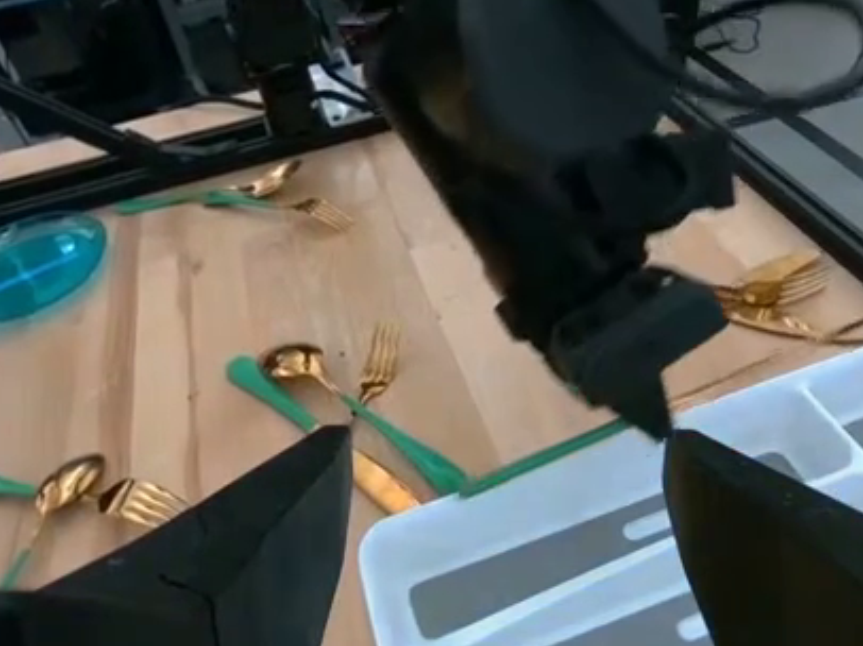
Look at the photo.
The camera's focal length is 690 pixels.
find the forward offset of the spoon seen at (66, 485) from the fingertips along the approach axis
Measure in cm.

28.9cm

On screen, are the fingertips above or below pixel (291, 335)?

below

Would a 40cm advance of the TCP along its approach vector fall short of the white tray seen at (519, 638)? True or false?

false

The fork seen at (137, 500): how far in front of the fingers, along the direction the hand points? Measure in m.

0.266m

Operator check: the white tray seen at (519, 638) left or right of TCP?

right

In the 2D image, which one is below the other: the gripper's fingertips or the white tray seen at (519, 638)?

the white tray seen at (519, 638)

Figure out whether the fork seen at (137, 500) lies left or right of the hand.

left

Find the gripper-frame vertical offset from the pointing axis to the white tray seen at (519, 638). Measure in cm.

21.3cm down

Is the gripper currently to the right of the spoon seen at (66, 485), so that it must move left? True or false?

true

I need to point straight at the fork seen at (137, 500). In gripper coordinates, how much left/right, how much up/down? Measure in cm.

20.2cm left and 19.3cm down

